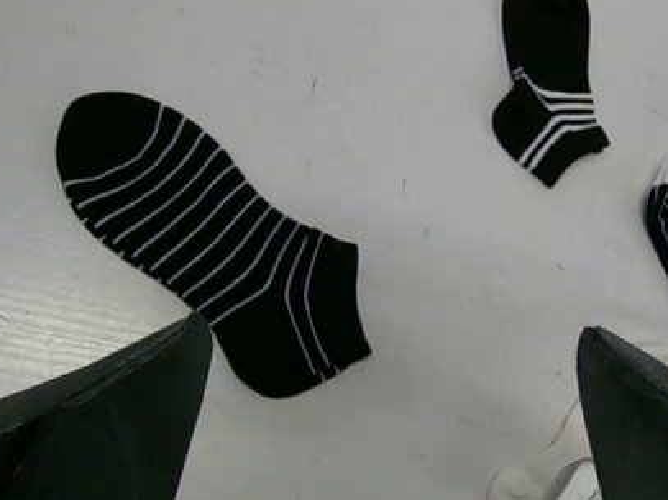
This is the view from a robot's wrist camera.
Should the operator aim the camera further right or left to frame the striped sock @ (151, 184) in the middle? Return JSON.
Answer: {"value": "left"}
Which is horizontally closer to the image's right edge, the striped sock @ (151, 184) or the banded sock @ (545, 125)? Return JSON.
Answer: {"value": "the banded sock"}
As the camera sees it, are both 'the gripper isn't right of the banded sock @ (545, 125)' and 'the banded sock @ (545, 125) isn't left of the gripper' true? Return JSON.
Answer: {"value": "yes"}
